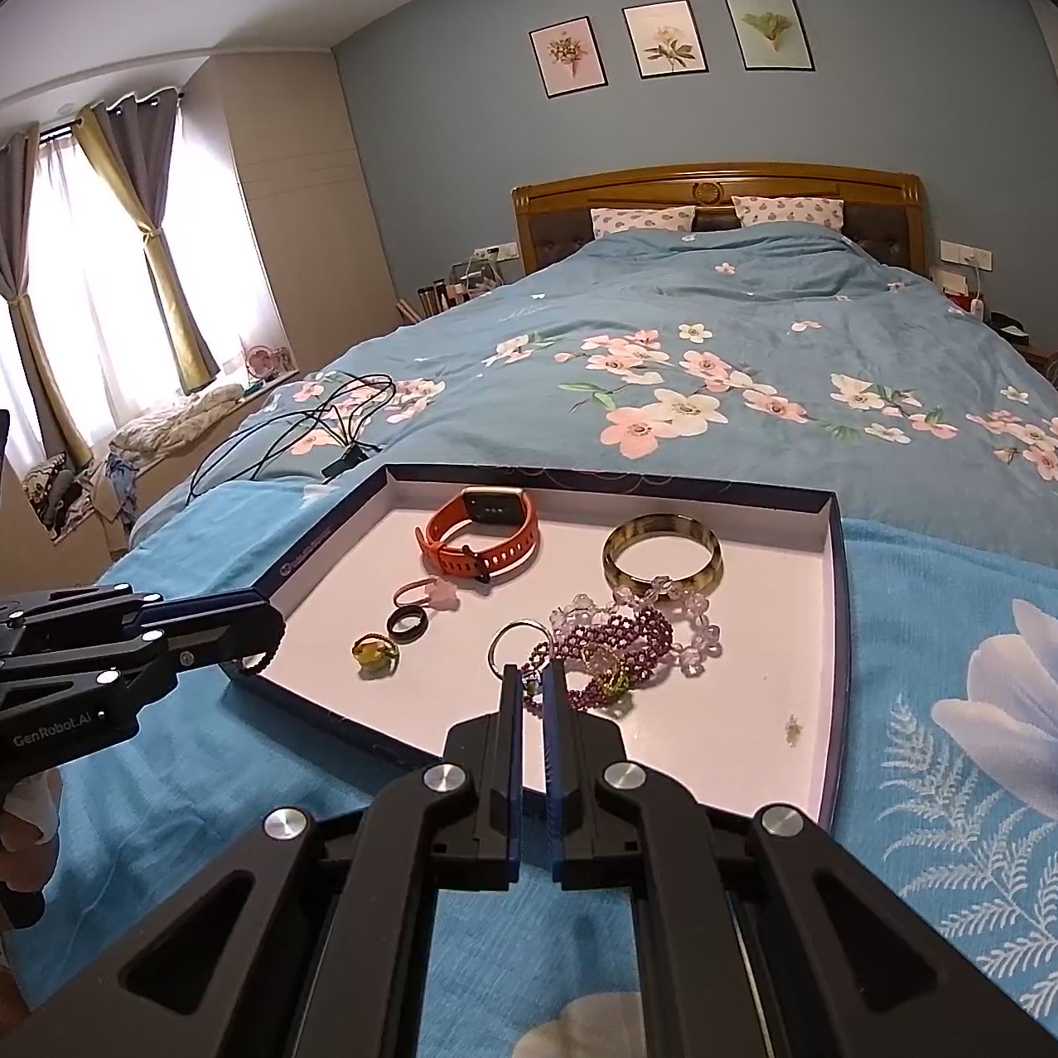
Input: Do you think the orange watch is too wide for the gripper fingers if they open to 100 mm?
Output: No.
Input: Is the tray near <716, 731> down or up from the orange watch, going by the image?
Output: Down.
Input: In this wrist-camera image, is the orange watch farther from the camera than the tray near <716, 731> or closer to it?
Output: Farther.
Input: To reach the orange watch, which way would the tray near <716, 731> need to slide across the image, right or left?
Output: Left.
